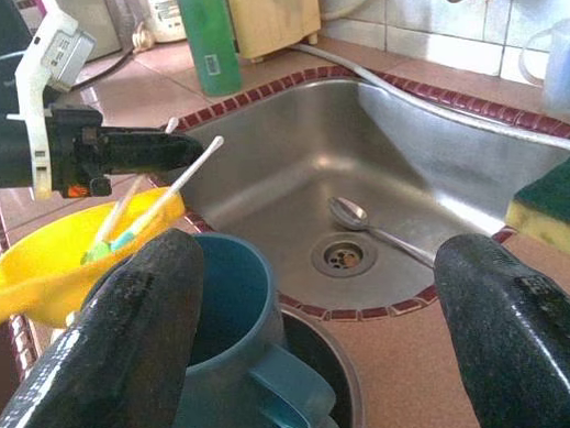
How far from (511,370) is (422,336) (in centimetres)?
20.3

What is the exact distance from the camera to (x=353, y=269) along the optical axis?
0.544 metres

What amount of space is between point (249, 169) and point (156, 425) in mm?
591

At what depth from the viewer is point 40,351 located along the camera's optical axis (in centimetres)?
30.5

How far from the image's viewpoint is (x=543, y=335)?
6.2cm

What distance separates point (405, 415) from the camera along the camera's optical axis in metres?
0.223

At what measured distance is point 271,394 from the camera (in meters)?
0.169

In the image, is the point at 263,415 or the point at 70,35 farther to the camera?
the point at 70,35

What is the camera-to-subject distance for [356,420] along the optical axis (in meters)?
0.195

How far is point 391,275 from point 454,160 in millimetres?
159

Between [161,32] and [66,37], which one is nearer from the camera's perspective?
[66,37]

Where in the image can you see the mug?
[227,332]

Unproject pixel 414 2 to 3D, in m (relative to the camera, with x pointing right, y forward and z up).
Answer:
(0.173, 0.594, 0.281)

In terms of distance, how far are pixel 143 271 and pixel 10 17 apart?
2.409 feet

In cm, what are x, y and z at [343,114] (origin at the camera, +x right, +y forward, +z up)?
(8.6, 65.4, 14.5)

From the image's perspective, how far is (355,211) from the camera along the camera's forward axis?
60.3 centimetres

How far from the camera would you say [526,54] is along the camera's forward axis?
496 mm

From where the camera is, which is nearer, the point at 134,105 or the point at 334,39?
the point at 134,105
